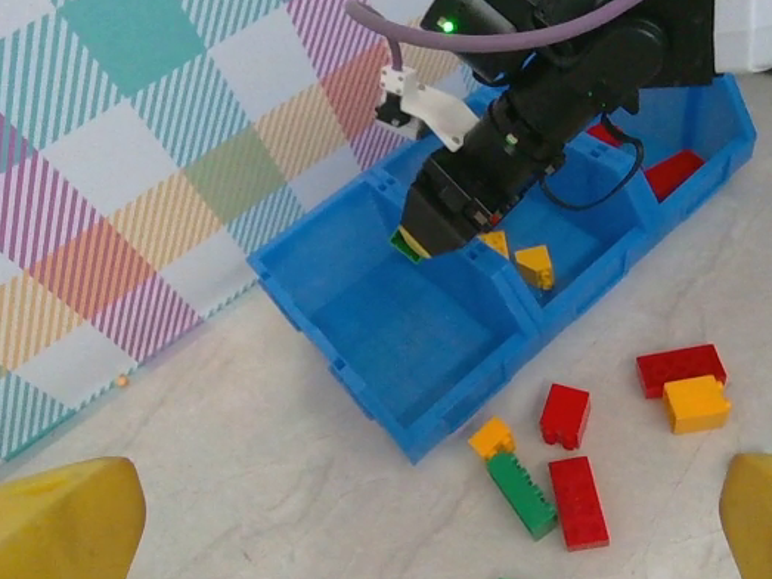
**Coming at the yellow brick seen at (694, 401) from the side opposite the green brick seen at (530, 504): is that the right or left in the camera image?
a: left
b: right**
b

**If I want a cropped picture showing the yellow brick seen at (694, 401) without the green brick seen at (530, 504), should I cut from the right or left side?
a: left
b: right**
a

